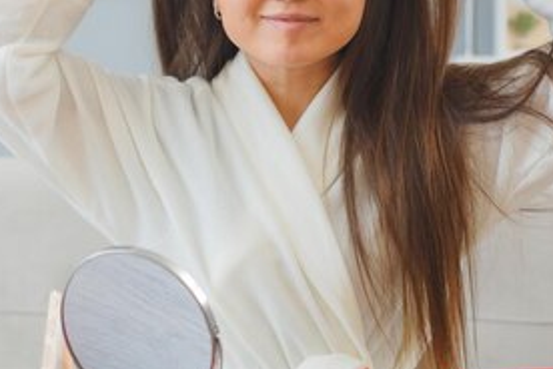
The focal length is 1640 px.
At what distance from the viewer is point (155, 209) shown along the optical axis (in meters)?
1.93

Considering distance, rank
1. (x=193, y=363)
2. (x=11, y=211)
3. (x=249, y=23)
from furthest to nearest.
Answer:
(x=11, y=211), (x=249, y=23), (x=193, y=363)

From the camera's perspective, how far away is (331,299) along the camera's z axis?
1836 mm

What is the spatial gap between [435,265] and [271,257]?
0.19 m

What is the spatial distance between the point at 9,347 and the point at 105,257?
4.92 feet

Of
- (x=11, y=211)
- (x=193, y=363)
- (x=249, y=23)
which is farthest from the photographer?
(x=11, y=211)

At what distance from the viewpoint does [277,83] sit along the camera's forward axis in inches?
75.8

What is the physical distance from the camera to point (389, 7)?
6.47 feet

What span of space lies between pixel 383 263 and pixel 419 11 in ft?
1.05

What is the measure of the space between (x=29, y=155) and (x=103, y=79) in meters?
0.13

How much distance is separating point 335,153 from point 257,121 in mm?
98

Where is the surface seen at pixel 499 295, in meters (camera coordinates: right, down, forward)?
(0.36, 0.18, 2.72)

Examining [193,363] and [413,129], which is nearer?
[193,363]

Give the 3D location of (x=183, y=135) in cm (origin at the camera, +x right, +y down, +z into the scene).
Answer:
(-11, -6, 193)

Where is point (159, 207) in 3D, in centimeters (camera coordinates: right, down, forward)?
(-14, 3, 193)

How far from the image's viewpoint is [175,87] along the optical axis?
1980 millimetres

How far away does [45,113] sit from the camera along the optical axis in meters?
1.90

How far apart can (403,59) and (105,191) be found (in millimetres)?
386

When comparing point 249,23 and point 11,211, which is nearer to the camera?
point 249,23

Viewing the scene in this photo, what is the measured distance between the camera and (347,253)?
1874mm

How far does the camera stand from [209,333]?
1.25m

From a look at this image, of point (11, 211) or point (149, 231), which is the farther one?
point (11, 211)

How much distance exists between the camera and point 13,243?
2751 mm
